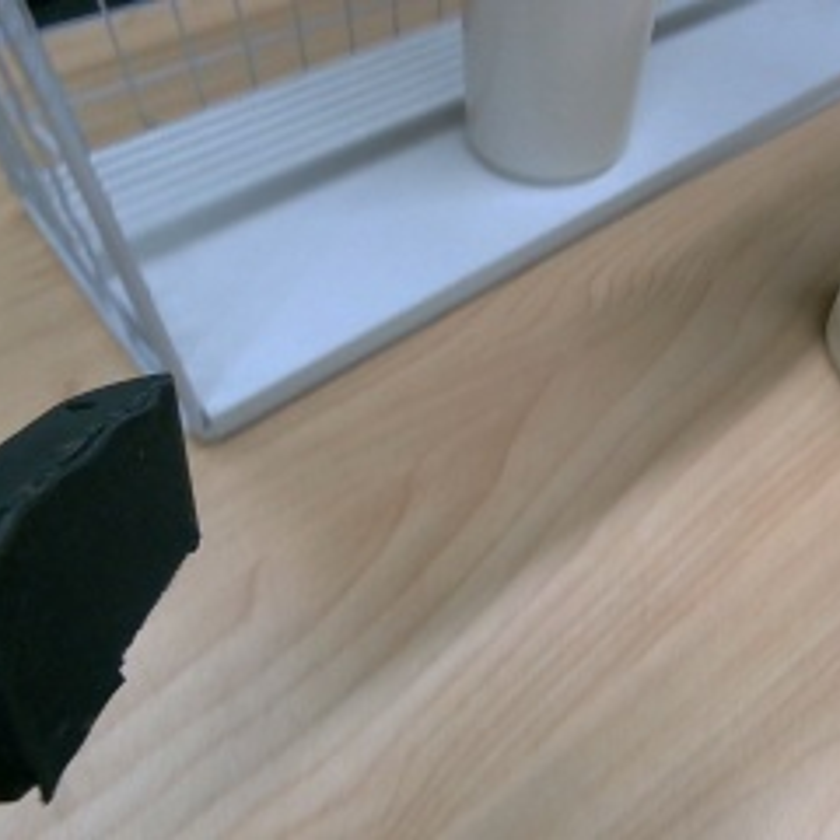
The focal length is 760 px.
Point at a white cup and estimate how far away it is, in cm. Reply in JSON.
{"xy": [554, 50], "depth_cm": 24.7}
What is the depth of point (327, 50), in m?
0.38
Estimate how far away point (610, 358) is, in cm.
26.1
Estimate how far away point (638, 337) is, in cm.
26.7
